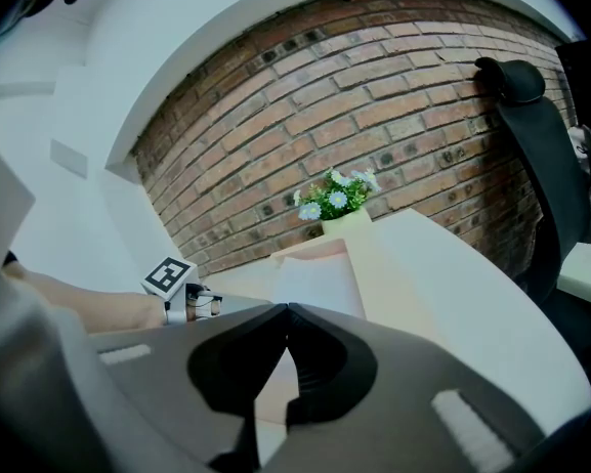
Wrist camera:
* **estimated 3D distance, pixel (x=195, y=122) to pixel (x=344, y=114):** 45.8cm.
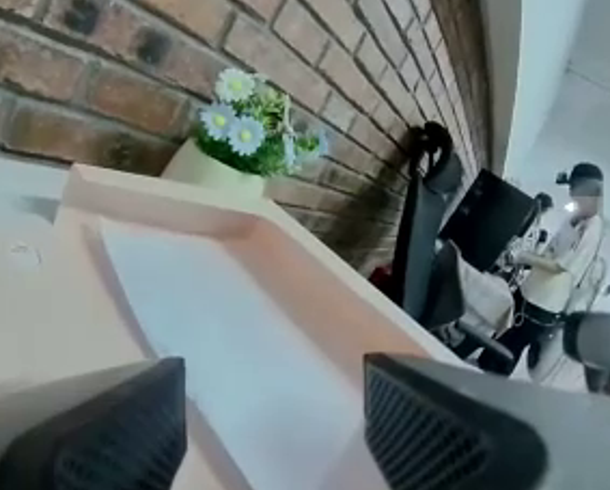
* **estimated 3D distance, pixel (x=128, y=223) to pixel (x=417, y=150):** 85.2cm.
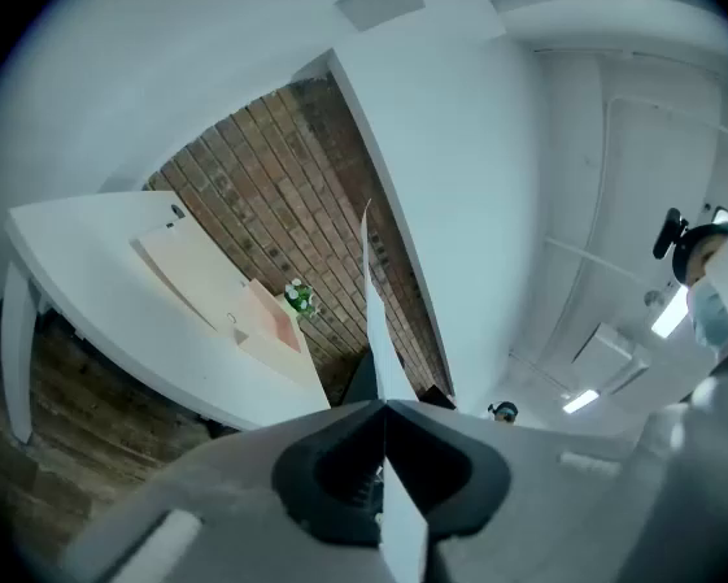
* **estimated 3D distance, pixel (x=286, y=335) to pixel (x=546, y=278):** 269.1cm.
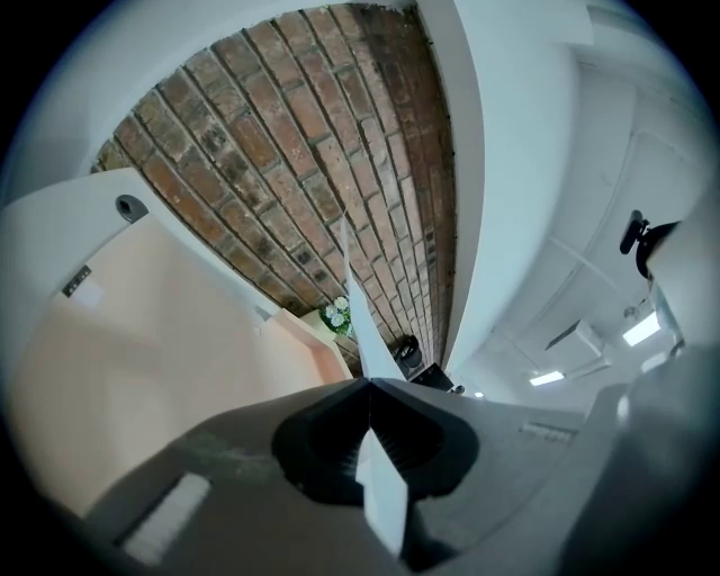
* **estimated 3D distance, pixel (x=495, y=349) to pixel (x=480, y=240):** 404.2cm.
